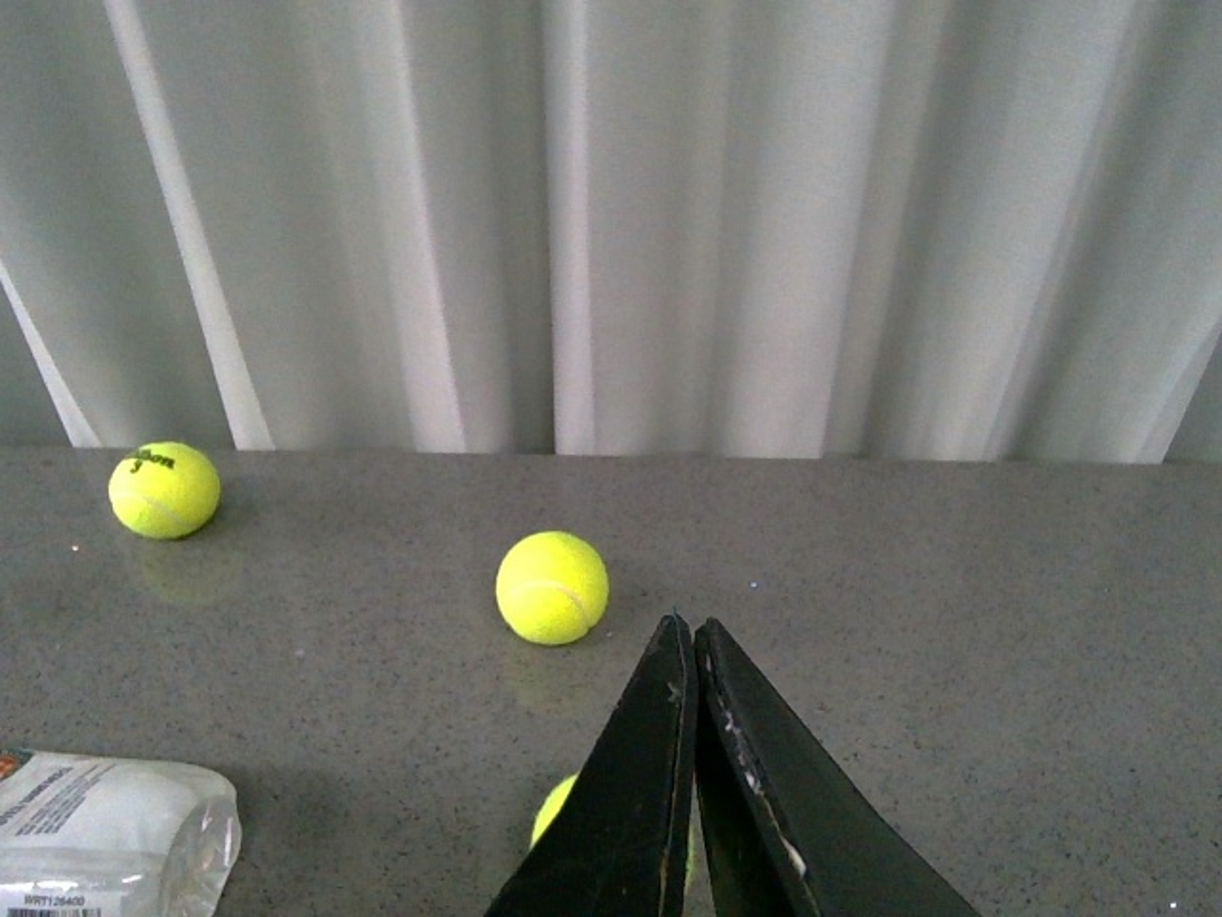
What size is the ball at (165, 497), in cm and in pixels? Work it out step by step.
Actual size ≈ 6.8 cm
Endpoints: (165, 442), (165, 537)
Apparent size = 537 - 442 = 95 px
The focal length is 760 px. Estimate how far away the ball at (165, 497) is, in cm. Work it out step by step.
Depth = focal length × actual size / apparent size = 760 × 6.8 / 95 = 54.4 cm
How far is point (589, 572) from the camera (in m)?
0.446
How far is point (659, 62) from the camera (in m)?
0.509
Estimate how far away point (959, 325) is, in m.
0.617
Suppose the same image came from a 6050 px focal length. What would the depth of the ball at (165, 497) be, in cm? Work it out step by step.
Depth = focal length × actual size / apparent size = 6050 × 6.8 / 95 = 433.1 cm
